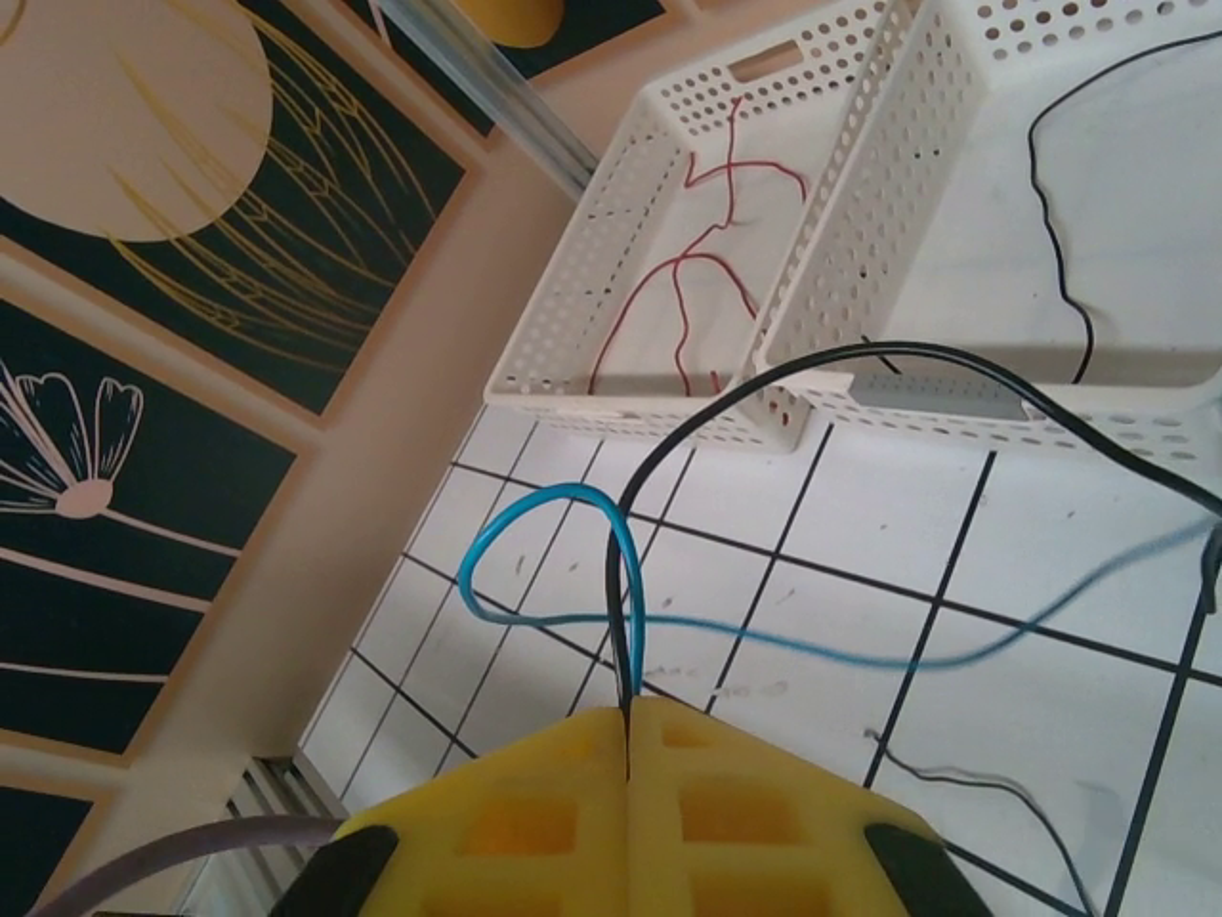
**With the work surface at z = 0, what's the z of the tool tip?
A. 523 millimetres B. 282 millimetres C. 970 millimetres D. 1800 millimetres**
B. 282 millimetres

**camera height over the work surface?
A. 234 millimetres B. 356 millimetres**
B. 356 millimetres

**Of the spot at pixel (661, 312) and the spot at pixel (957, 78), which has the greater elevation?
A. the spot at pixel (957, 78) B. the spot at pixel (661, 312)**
A. the spot at pixel (957, 78)

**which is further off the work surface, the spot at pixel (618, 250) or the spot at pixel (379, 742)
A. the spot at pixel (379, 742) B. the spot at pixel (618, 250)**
B. the spot at pixel (618, 250)

